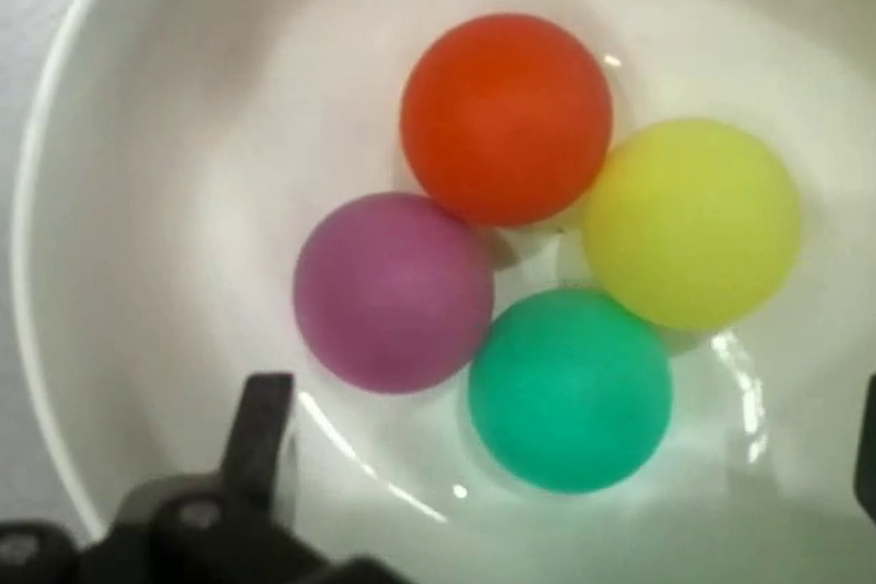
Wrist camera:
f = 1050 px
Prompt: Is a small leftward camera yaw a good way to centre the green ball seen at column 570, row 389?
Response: no

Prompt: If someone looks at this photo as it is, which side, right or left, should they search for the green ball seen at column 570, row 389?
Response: right

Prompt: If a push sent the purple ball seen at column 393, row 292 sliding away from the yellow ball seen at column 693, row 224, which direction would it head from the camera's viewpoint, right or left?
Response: left

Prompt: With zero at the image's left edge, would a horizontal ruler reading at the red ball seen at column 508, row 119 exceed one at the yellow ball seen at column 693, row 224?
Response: no

